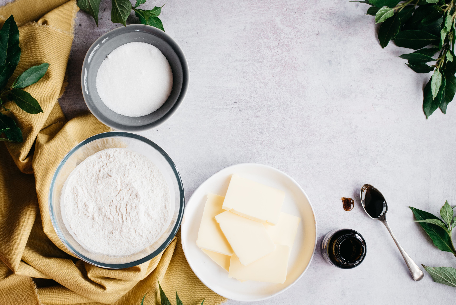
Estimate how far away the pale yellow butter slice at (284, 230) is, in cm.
69.0
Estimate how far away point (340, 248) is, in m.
0.68
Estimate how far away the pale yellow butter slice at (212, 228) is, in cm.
67.8
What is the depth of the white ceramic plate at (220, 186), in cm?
69.1
